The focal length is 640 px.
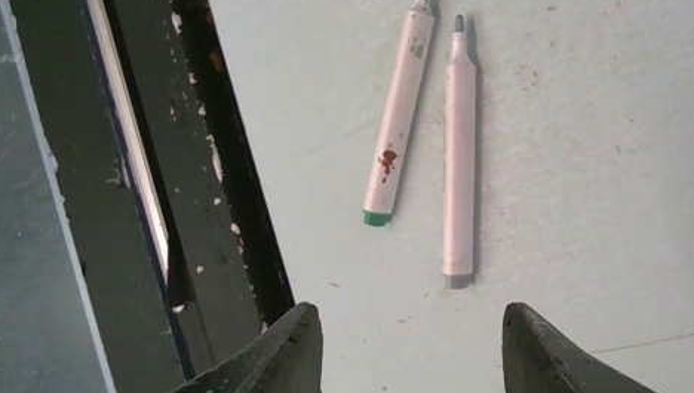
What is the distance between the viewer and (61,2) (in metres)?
0.39

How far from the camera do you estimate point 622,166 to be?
0.23 metres

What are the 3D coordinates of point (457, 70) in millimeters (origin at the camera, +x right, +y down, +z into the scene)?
(46, -51, 261)

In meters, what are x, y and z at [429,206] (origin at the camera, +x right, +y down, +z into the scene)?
(0.037, 0.005, 0.279)

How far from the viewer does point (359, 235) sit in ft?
0.98

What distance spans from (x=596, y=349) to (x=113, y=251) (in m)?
0.27

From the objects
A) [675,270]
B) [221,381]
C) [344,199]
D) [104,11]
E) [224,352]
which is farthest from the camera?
[104,11]

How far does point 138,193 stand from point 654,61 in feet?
0.89

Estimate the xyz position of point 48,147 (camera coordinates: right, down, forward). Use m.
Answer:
(-0.176, -0.028, 0.402)

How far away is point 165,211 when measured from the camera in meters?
0.36

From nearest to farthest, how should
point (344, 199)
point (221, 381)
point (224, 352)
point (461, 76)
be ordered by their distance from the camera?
1. point (221, 381)
2. point (461, 76)
3. point (344, 199)
4. point (224, 352)

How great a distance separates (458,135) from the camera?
0.26 m

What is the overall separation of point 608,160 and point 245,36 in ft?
0.61

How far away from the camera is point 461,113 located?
0.26 m

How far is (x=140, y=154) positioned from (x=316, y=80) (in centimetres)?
11.9

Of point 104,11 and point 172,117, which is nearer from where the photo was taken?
point 172,117

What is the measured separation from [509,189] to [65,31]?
0.28 metres

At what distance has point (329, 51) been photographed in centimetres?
30.1

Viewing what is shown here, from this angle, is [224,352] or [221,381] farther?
[224,352]

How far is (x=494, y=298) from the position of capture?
26.4 cm

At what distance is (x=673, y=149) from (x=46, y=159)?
34.8cm

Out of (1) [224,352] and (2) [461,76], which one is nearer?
(2) [461,76]

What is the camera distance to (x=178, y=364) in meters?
0.35
